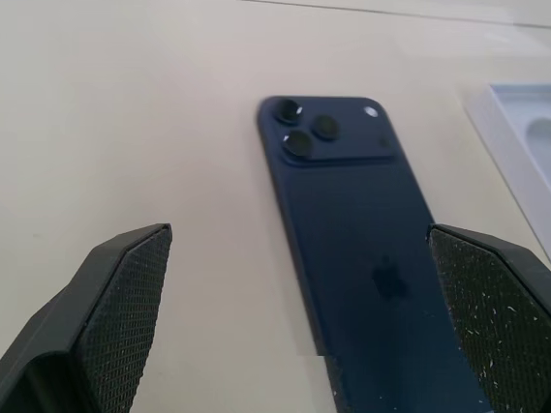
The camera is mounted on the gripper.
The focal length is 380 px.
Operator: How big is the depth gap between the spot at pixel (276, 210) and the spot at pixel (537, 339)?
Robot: 124 mm.
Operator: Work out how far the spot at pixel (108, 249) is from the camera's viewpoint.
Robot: 75 mm.
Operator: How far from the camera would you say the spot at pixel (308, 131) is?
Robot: 200 mm.
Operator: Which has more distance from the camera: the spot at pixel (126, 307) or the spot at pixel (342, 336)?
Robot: The spot at pixel (342, 336).
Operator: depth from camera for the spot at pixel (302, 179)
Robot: 187 mm.
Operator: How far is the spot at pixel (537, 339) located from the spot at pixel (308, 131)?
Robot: 152 mm.
